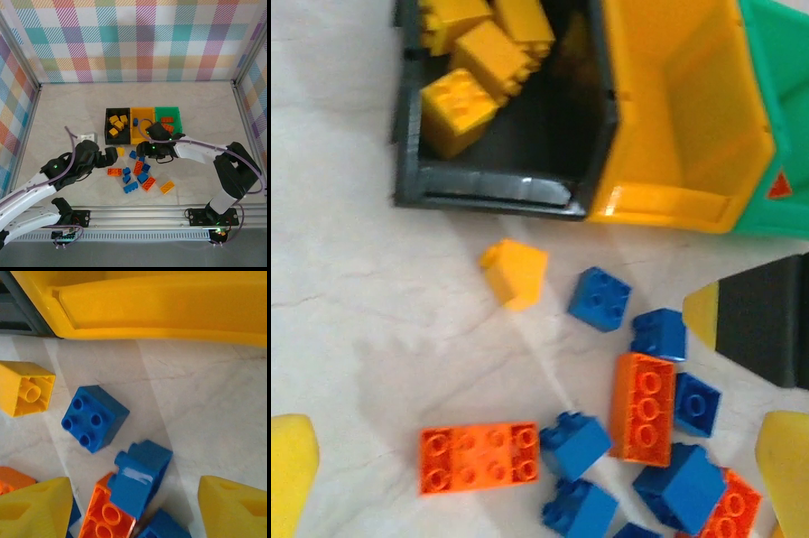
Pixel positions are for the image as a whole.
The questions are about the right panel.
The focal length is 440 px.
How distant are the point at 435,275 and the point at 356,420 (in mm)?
90

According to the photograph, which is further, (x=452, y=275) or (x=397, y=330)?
(x=452, y=275)

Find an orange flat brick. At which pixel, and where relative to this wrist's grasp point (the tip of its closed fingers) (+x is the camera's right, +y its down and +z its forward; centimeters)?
[478, 458], offset (-3.1, 6.2, 13.2)

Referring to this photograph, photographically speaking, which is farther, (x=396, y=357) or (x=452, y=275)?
(x=452, y=275)

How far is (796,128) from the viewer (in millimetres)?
403

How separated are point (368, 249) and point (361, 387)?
7.7 centimetres

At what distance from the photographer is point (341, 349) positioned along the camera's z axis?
9.16 inches

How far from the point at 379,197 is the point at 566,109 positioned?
0.134 metres

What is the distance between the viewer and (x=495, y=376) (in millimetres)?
261

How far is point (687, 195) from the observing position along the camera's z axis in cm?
30.0

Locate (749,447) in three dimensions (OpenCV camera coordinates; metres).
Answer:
(0.151, 0.129, 0.317)

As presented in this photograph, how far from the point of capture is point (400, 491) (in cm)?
22.5

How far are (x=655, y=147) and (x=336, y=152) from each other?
0.240m

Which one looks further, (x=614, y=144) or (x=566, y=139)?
(x=566, y=139)

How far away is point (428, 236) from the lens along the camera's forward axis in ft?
0.881

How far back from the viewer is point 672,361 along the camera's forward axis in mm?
283

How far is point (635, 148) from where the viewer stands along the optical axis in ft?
1.150

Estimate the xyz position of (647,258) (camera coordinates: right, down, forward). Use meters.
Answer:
(0.079, -0.008, 0.329)
